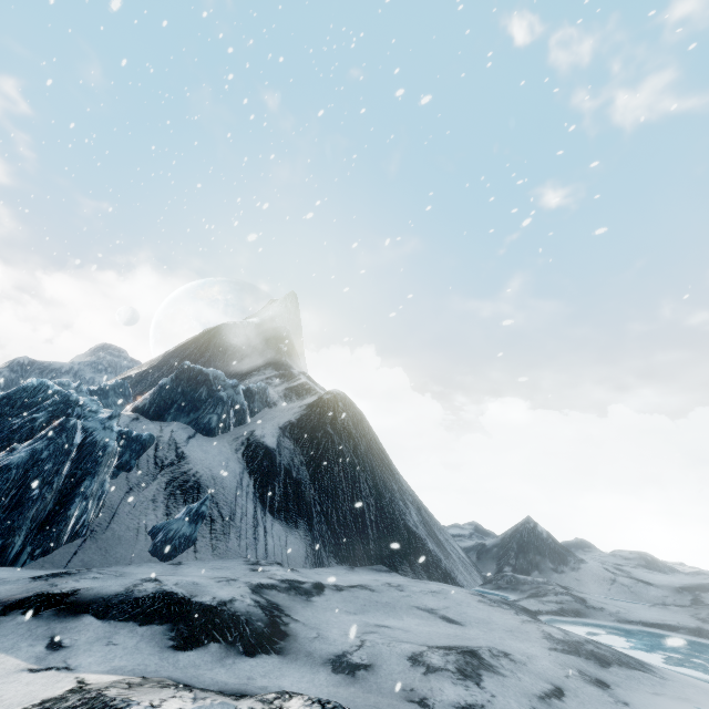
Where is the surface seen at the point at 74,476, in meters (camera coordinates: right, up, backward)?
(-9.49, -4.15, -12.02)

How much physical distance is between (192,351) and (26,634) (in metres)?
36.7

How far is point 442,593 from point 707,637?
8605mm

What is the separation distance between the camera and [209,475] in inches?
615

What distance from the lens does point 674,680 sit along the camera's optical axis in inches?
270

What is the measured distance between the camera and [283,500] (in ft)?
53.5

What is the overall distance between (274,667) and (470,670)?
2.92m

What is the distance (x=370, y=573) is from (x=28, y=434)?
13.8m

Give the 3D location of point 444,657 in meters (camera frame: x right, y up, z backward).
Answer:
(1.44, -4.82, -5.64)

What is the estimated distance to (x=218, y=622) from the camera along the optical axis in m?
5.91

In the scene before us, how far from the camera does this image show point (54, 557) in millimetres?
10172

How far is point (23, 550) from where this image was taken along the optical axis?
387 inches

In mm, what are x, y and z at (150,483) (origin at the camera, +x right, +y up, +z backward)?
(-8338, -5265, -14461)

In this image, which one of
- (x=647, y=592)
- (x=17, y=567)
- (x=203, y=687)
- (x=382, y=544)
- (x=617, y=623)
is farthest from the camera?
(x=647, y=592)

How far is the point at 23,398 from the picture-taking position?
45.2 ft

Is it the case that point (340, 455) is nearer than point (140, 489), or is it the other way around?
point (140, 489)

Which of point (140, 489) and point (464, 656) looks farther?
point (140, 489)

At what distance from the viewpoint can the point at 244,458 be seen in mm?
17906

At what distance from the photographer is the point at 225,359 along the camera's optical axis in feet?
130

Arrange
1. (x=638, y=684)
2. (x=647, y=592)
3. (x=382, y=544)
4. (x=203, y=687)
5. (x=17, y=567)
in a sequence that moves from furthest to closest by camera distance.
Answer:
(x=647, y=592)
(x=382, y=544)
(x=17, y=567)
(x=638, y=684)
(x=203, y=687)

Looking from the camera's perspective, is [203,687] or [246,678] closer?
[203,687]

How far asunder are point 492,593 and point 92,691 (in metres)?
17.8

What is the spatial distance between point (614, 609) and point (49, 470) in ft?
67.9
